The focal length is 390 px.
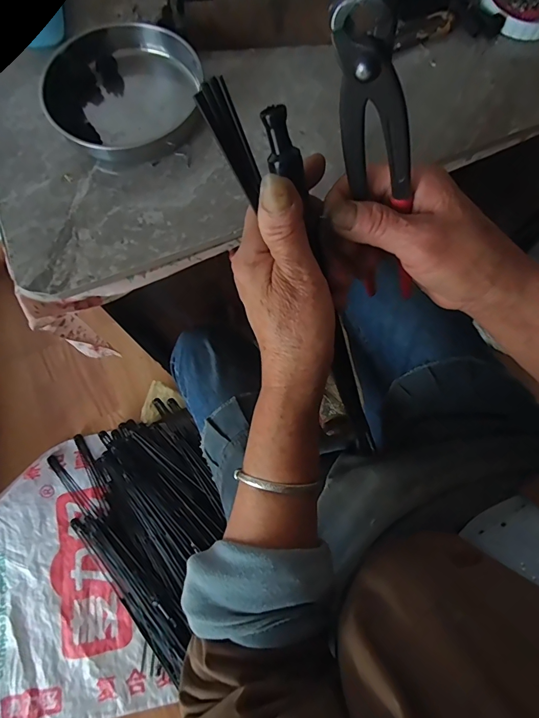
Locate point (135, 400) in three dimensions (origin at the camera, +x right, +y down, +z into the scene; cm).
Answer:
(-37.2, 11.6, 109.3)

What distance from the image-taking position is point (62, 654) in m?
0.925

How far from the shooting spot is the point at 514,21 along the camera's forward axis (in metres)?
0.398

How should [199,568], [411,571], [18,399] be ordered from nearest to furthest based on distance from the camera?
[411,571] → [199,568] → [18,399]

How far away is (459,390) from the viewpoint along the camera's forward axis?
0.479 metres

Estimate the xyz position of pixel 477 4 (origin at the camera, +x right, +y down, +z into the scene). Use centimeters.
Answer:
(21.5, -36.7, 40.7)

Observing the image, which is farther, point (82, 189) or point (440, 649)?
point (82, 189)

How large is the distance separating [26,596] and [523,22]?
136.6cm

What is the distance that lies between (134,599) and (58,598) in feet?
0.675

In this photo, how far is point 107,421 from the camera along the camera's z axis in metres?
1.077

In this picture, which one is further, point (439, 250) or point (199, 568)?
point (199, 568)

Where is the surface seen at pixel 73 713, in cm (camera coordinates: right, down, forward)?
(-44.6, 80.8, 89.8)

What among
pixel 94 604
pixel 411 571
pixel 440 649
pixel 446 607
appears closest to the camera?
pixel 440 649

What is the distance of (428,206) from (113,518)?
3.188 feet

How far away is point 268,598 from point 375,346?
40.6 centimetres

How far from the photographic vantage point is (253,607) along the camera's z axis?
0.219 meters

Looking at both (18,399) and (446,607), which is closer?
(446,607)

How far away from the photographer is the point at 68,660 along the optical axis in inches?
36.28

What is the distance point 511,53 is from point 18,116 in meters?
0.492

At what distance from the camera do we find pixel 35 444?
3.507 feet

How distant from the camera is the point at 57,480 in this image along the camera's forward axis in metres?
1.030

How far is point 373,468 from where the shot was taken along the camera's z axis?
15.72 inches

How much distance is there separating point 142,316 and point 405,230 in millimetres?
468
